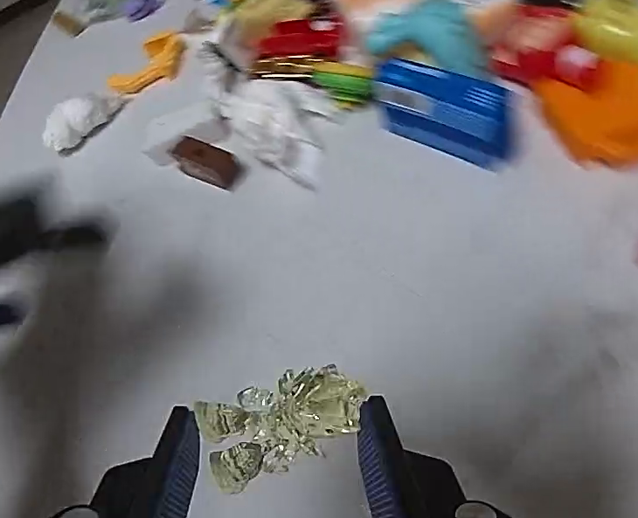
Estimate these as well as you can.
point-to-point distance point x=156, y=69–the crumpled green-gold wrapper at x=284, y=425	37.9cm
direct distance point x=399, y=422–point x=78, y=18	58.9cm
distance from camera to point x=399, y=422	22.4cm
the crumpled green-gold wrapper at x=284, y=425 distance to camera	12.6cm
